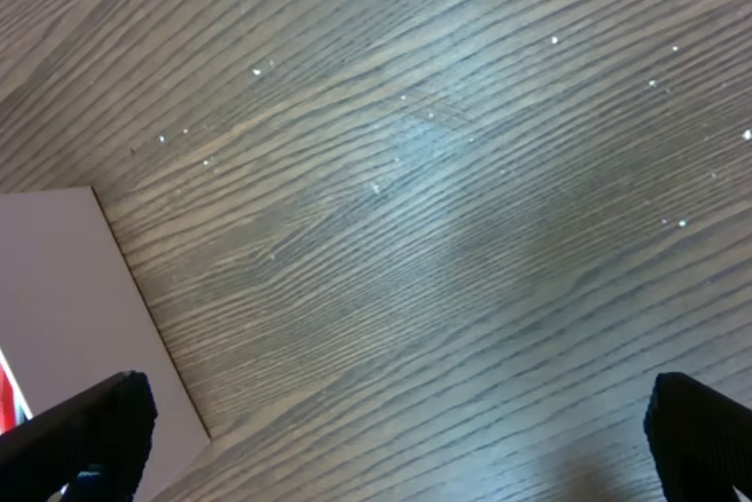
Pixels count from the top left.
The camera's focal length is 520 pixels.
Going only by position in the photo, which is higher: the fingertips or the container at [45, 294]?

the container at [45, 294]

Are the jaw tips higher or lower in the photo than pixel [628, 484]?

higher

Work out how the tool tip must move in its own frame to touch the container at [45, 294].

left: 18.6 centimetres / down: 8.3 centimetres / forward: 15.8 centimetres

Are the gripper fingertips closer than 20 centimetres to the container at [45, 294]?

no

